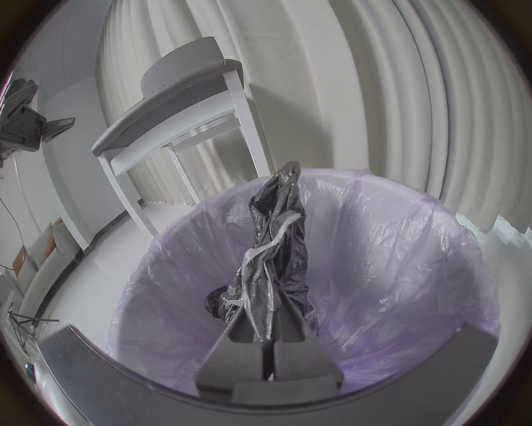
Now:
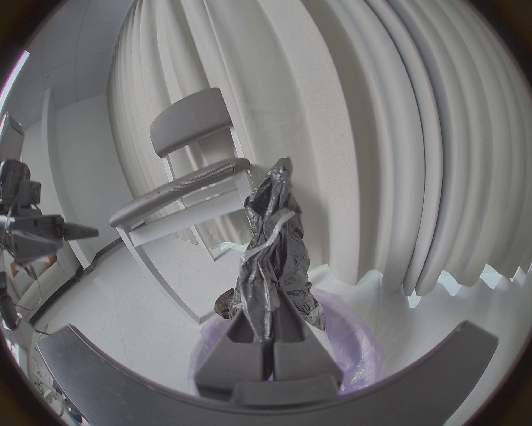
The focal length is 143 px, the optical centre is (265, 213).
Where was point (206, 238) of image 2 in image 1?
[200, 193]
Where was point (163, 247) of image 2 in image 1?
[159, 215]
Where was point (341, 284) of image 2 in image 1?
hidden
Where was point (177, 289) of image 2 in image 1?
hidden
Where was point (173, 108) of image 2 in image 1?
[164, 59]
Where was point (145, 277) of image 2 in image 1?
[139, 243]
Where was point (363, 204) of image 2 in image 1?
[369, 113]
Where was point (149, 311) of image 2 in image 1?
hidden
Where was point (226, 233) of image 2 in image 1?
[221, 186]
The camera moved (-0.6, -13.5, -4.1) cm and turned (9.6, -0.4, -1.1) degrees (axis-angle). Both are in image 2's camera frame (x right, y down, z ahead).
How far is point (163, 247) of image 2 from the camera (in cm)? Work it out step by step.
Match in image 1: (159, 215)
Lens distortion: too large to triangulate
Depth by eye ≈ 117.4 cm
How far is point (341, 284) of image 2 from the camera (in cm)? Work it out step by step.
Match in image 1: hidden, so can't triangulate
Depth by eye ≈ 41.9 cm
